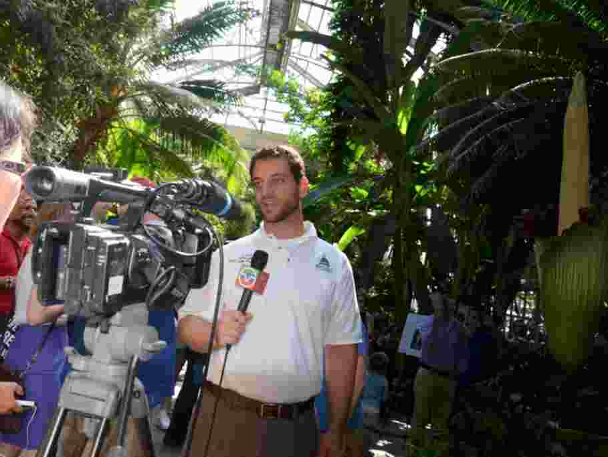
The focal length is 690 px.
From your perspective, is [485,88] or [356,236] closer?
[485,88]

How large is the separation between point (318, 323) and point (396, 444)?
211 inches

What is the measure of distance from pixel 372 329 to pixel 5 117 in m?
8.86

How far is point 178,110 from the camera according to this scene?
1195 cm

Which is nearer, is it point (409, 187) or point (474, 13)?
point (474, 13)

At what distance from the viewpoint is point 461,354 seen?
7125 mm

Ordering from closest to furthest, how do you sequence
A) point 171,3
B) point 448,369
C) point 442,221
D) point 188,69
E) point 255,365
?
1. point 255,365
2. point 448,369
3. point 442,221
4. point 171,3
5. point 188,69

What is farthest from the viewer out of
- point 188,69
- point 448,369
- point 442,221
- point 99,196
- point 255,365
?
point 188,69

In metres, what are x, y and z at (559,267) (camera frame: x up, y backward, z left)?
(-0.22, -3.95, -1.47)

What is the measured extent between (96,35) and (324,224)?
4.54 m

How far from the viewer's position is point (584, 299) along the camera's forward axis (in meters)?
3.92

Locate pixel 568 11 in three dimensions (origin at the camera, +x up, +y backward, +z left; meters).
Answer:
(1.81, -5.75, -2.21)

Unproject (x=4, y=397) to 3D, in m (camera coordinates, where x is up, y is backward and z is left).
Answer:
(-0.66, -2.69, 1.18)

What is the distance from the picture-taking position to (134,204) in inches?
81.4

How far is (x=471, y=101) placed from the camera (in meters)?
6.72

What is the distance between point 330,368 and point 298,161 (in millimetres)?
920

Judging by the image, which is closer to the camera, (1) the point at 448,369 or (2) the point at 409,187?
(1) the point at 448,369

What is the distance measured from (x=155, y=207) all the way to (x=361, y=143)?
931 cm

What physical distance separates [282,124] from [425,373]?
81.5 feet

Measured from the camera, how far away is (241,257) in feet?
9.89

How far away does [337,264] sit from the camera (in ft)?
9.92

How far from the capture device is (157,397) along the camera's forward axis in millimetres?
4204

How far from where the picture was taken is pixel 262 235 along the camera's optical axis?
122 inches
